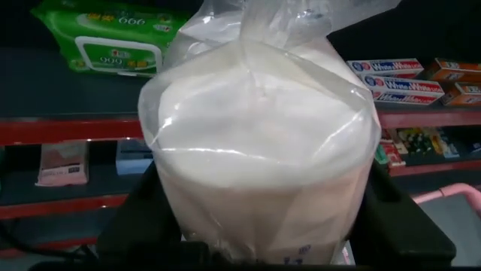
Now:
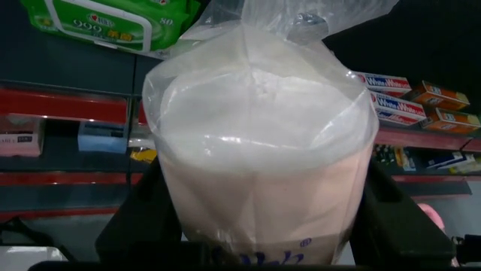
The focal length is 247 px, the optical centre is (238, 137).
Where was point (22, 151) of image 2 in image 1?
[73, 180]
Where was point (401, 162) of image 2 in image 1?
[440, 149]
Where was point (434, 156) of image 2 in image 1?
[478, 139]
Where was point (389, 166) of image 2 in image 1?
[427, 155]
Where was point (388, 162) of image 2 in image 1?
[424, 151]
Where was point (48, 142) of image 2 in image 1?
[92, 171]
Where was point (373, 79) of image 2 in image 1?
[378, 65]
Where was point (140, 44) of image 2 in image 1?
[154, 68]
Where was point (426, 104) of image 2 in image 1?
[444, 80]
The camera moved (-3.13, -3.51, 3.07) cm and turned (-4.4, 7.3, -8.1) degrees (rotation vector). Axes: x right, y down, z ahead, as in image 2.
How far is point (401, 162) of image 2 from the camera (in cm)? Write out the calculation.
Match in image 1: (440, 149)
Lens distortion: small
Corrected for the turn = (440, 149) rotated by (4.4, -7.3, 8.1) degrees = (390, 154)
Shift in x = 390 - 401 = -11 px
Pixels from centre = 390 - 238 = 152 px
Depth = (focal length * move right - pixels from centre * move ahead) / shift = (247 * (-3.13) - 152 * 3.07) / (-11) = (-773.11 - 466.64) / (-11) = -1239.75 / (-11) = 112.7 cm
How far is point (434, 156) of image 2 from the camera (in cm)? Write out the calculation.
Match in image 1: (478, 139)
Lens distortion: small
Corrected for the turn = (478, 139) rotated by (4.4, -7.3, 8.1) degrees = (422, 149)
Shift in x = 422 - 434 = -12 px
Pixels from centre = 422 - 238 = 184 px
Depth = (focal length * move right - pixels from centre * move ahead) / shift = (247 * (-3.13) - 184 * 3.07) / (-12) = (-773.11 - 564.88) / (-12) = -1337.99 / (-12) = 111.5 cm
